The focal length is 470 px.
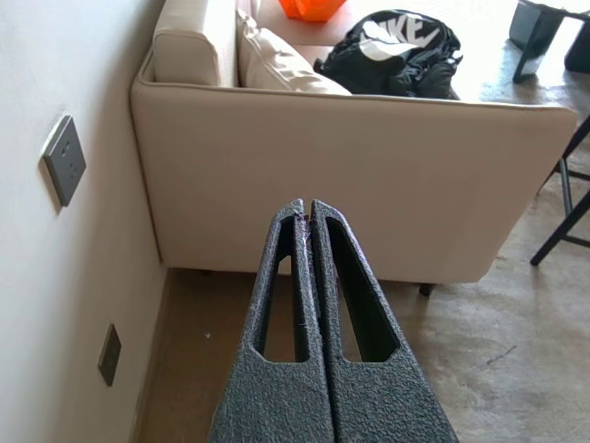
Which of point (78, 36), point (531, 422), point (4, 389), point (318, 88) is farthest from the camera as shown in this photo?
point (531, 422)

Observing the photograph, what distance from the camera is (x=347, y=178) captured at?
0.994 meters

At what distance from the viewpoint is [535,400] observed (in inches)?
47.89

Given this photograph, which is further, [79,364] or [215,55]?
[215,55]

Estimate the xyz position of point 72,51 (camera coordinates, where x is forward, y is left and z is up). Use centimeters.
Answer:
(59.5, 28.4, 21.5)

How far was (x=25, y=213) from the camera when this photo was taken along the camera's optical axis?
0.488 meters

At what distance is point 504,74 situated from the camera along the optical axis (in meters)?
2.437

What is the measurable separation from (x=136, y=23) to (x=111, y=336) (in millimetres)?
570

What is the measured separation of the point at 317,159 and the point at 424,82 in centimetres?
48.7

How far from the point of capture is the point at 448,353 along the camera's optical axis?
1.284 metres

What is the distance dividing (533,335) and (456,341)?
0.228 m

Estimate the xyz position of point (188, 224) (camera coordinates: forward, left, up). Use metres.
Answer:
(1.089, 0.249, -0.009)

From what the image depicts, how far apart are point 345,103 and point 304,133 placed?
9.4 cm

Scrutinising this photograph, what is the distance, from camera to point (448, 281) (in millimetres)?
1260

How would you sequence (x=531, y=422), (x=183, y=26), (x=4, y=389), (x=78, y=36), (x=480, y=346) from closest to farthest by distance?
(x=4, y=389) < (x=78, y=36) < (x=183, y=26) < (x=531, y=422) < (x=480, y=346)

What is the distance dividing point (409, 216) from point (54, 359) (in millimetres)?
775

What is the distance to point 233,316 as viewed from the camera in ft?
4.266

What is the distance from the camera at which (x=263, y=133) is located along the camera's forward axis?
35.78 inches

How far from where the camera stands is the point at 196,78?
34.33 inches

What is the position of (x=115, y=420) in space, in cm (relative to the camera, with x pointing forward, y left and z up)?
(86.3, 34.0, -37.8)

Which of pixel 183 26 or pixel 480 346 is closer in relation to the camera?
pixel 183 26

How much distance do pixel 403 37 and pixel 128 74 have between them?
86.3 cm

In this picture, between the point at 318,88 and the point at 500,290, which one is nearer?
the point at 318,88
